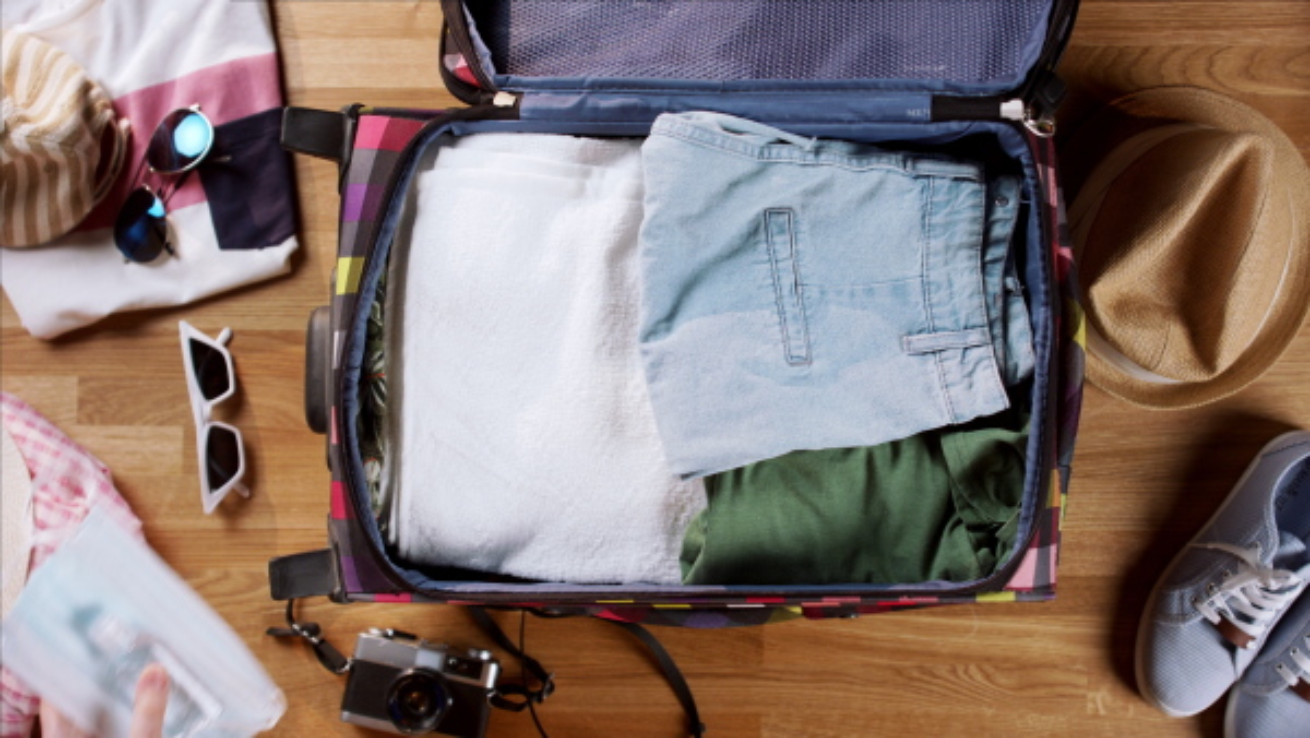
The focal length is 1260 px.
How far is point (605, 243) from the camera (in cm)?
89.5
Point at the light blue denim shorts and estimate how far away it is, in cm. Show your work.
Position in the image: (819, 293)
Opposite edges: (645, 276), (1025, 311)
Span in pixels = √((1025 − 645)² + (311 − 276)²) = 382 px
Real span ≈ 26.0 cm
Distance = focal length × real span ÷ span in pixels = 1260 × 26.0 ÷ 382 = 85.8 cm
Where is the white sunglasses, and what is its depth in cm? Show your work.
Position in the image: (204, 400)
Opposite edges: (186, 322), (221, 501)
Span in pixels = √((221 − 186)² + (501 − 322)²) = 182 px
Real span ≈ 15.1 cm
Distance = focal length × real span ÷ span in pixels = 1260 × 15.1 ÷ 182 = 104.5 cm
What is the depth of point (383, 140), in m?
0.870
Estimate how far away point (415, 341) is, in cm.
90.0
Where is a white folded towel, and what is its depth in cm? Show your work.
Position in the image: (531, 370)
Opposite edges: (509, 138), (549, 579)
Span in pixels = √((549 − 509)² + (579 − 138)²) = 443 px
Real span ≈ 31.4 cm
Distance = focal length × real span ÷ span in pixels = 1260 × 31.4 ÷ 443 = 89.3 cm
